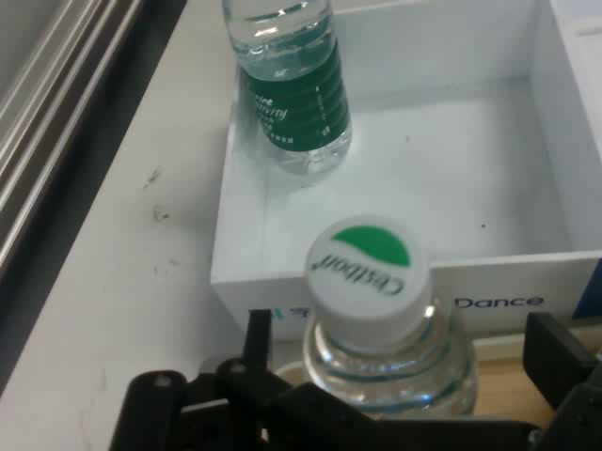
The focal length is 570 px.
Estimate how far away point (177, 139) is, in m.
0.456
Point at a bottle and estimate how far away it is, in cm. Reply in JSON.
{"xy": [283, 39], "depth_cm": 30.8}
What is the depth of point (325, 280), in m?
0.142
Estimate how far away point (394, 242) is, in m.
0.144
